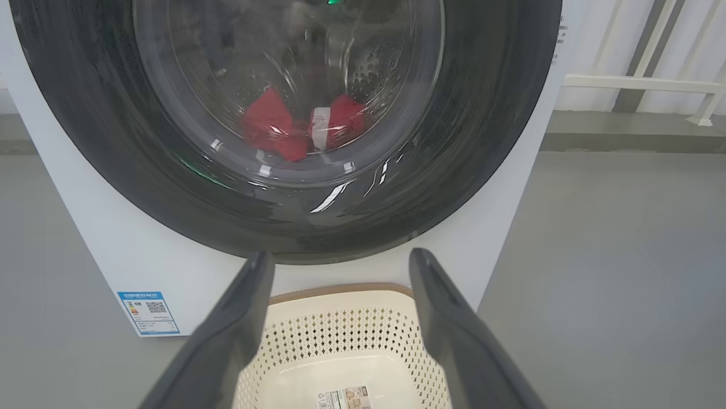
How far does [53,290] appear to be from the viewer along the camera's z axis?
2.060 ft

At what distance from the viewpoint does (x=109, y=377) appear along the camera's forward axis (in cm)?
50.3

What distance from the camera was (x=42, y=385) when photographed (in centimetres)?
48.0

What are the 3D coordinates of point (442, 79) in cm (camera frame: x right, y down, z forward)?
(8.0, -12.5, 36.2)

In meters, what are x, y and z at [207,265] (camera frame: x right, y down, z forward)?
(-0.221, 0.088, 0.470)

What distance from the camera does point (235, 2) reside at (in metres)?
0.371

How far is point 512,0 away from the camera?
1.004 ft

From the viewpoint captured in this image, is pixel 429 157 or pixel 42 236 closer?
pixel 429 157

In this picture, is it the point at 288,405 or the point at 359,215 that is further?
the point at 288,405

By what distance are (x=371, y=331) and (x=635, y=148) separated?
1381 millimetres

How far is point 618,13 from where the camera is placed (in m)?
1.225

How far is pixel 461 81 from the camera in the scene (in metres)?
0.343

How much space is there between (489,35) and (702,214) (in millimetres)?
1120

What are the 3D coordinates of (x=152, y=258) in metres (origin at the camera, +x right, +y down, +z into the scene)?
(-0.293, 0.075, 0.453)

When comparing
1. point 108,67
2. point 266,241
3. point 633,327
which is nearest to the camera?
point 108,67

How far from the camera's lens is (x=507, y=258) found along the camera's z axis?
802mm

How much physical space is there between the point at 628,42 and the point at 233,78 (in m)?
1.539

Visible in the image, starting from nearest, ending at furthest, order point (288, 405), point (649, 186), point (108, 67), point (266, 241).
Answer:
point (108, 67) < point (266, 241) < point (288, 405) < point (649, 186)

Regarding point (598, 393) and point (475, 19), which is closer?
point (475, 19)

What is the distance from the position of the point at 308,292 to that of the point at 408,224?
199 millimetres

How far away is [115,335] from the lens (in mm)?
566

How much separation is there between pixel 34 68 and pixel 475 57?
0.401m

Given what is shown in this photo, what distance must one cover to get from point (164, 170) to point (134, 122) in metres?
0.055
